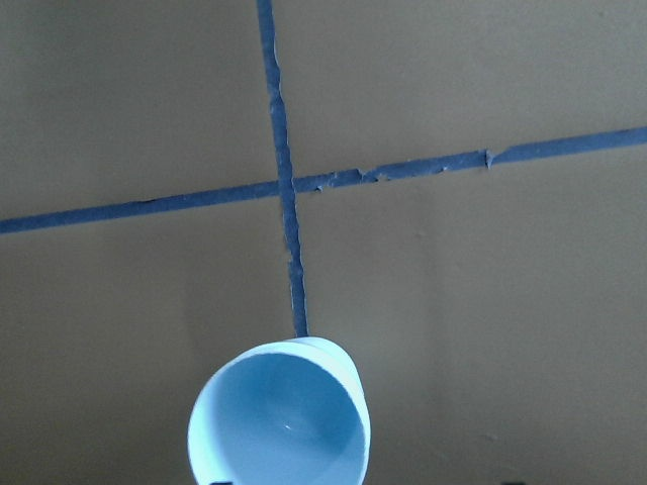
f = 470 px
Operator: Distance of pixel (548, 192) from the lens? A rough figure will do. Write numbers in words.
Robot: Two hundred seventy-eight millimetres.
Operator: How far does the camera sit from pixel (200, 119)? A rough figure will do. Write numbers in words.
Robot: Three hundred ten millimetres.
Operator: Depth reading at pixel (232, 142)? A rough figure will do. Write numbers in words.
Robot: Three hundred six millimetres.
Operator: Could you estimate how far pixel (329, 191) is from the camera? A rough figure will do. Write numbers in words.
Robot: Two hundred ninety-six millimetres.
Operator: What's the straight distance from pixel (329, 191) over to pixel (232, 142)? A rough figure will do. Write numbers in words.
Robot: Seventy-two millimetres.
